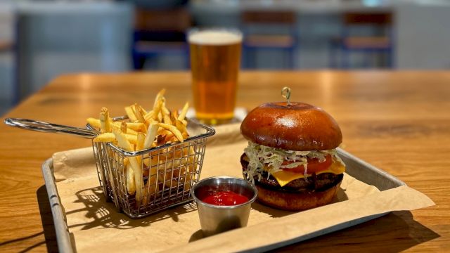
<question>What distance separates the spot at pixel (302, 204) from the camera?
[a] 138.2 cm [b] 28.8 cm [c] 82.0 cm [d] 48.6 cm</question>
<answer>c</answer>
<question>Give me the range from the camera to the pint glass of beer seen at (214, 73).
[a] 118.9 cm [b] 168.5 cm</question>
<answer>a</answer>
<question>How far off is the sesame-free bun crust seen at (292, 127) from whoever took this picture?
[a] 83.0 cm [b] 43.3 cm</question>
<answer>a</answer>
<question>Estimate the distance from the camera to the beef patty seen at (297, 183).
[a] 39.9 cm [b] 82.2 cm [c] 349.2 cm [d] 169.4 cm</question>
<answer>b</answer>
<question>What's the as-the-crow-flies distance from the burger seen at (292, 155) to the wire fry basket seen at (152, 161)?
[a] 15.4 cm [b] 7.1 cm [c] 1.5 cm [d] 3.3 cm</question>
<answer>a</answer>
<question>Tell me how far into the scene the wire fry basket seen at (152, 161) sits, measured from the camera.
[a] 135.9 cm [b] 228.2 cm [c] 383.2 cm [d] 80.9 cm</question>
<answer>d</answer>
